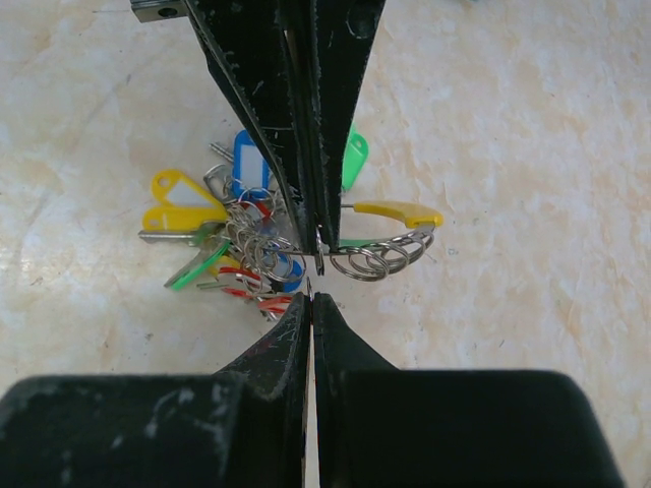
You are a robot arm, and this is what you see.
**Question:** gripper axis vs the yellow tag at pixel (179,219): inside 4 cm? (yes/no)
**Answer:** No.

**Question:** tcp to the yellow tag at pixel (179,219) along the approach axis, how far
[cm]
**Answer:** 8.3

